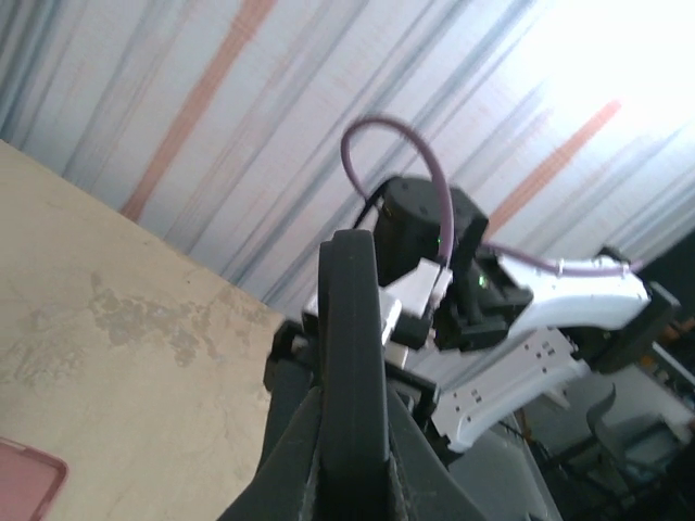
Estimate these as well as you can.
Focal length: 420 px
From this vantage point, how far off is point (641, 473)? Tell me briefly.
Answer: Somewhere near 263.3 centimeters.
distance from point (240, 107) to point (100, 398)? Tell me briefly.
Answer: The distance is about 45.9 centimeters.
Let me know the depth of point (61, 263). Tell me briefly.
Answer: I'd estimate 53.0 centimeters.
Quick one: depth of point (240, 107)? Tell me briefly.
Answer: Its depth is about 67.0 centimeters.
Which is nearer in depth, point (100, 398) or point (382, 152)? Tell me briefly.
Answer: Point (100, 398) is the nearer one.
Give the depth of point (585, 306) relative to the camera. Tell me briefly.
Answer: Close to 39.5 centimeters.
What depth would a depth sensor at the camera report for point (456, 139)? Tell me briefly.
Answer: I'd say 70.1 centimeters.
